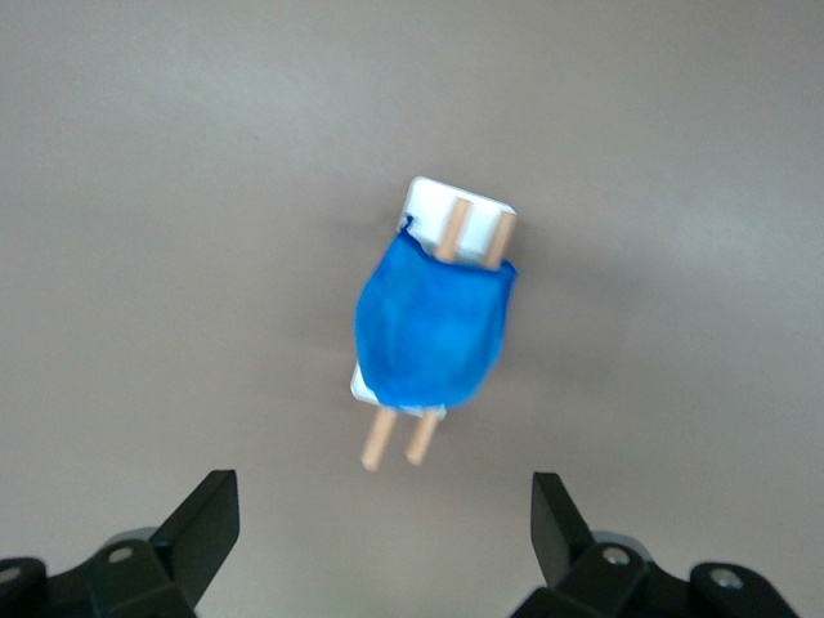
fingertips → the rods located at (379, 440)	27 cm
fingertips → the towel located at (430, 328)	24 cm
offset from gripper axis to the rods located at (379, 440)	left: 2 cm and down: 7 cm
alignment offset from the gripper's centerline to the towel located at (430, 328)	right: 2 cm and up: 3 cm
